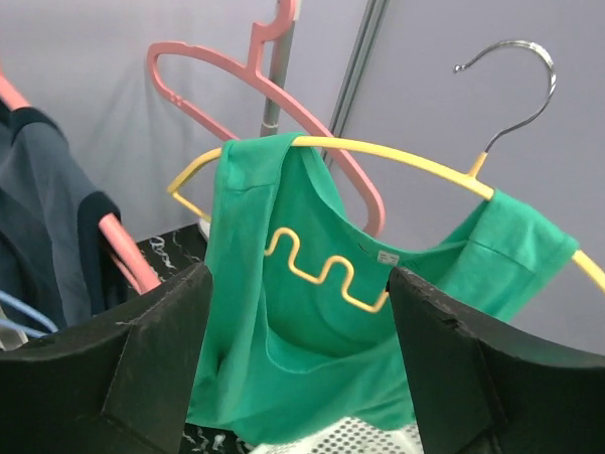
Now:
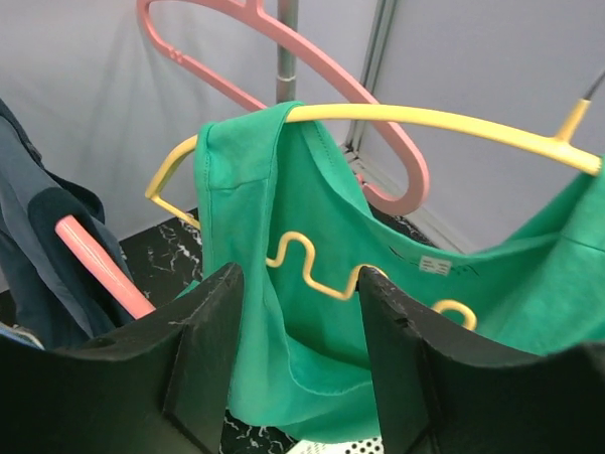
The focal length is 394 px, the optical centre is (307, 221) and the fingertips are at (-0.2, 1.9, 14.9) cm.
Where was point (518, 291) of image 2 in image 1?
[443, 278]
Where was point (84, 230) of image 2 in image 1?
[120, 226]
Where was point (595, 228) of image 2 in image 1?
[489, 234]
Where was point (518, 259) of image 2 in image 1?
[443, 256]
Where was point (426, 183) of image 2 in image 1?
[382, 214]
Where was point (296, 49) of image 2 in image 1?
[284, 104]
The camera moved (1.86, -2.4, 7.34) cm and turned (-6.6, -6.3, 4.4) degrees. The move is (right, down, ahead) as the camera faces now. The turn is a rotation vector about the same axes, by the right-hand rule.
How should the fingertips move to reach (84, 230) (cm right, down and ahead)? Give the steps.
Match in image 1: (120, 226)
Lens distortion: small
Corrected for the turn = (120, 226) rotated by (6.6, 6.3, -4.4) degrees = (169, 193)
Disparity in x = 169 - 84 = 85 px
Pixels from centre = 169 - 307 = -138 px
Depth = (focal length * move right - pixels from centre * move ahead) / disparity = (394 * 1.86 - (-138) * 7.34) / 85 = (732.84 - (-1012.92)) / 85 = 1745.76 / 85 = 20.5 cm
Right of the camera ~ -11.8 cm
Down from the camera ~ 0.5 cm
From the fingertips = (right, down, depth) - fingertips = (-11.8, 0.5, 20.5) - (-0.2, 1.9, 14.9) = (-11.6, -1.4, 5.6) cm
Between the fingers? no
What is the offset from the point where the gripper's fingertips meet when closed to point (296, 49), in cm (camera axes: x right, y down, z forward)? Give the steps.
Match in image 1: (284, 104)
Lens distortion: small
Corrected for the turn = (284, 104) rotated by (6.6, 6.3, -4.4) degrees = (316, 53)
Disparity in x = 316 - 296 = 20 px
Pixels from centre = 316 - 307 = 9 px
Depth = (focal length * move right - pixels from centre * move ahead) / disparity = (394 * 1.86 - 9 * 7.34) / 20 = (732.84 - 66.06) / 20 = 666.78 / 20 = 33.3 cm
Right of the camera = (x - centre x) * depth / focal length = (296 - 307) * 33.3 / 394 = -0.9 cm
Down from the camera = (y - centre y) * depth / focal length = (49 - 221) * 33.3 / 394 = -14.5 cm
From the fingertips = (right, down, depth) - fingertips = (-0.9, -14.5, 33.3) - (-0.2, 1.9, 14.9) = (-0.7, -16.4, 18.4) cm
Between the fingers? no
